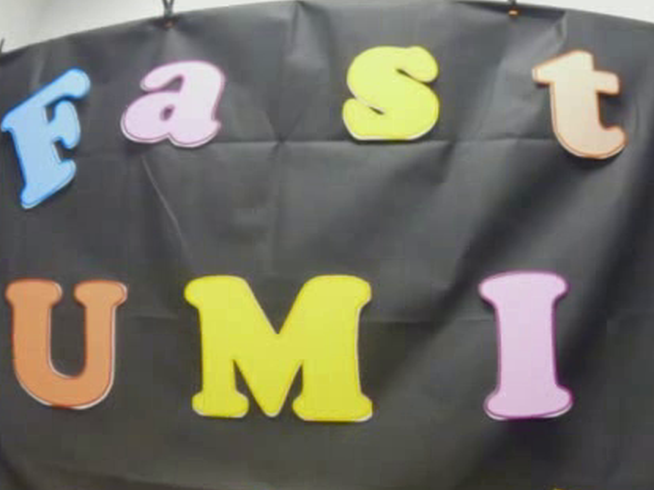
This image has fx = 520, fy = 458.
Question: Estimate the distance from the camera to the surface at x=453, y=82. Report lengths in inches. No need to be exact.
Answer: 40 in.

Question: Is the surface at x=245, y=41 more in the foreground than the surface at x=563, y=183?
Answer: No.

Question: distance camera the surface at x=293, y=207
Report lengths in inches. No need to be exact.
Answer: 39 in.

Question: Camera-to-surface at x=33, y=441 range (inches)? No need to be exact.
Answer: 36 in.

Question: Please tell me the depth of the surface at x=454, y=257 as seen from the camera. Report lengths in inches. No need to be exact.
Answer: 37 in.

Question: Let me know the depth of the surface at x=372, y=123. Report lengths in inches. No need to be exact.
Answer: 40 in.

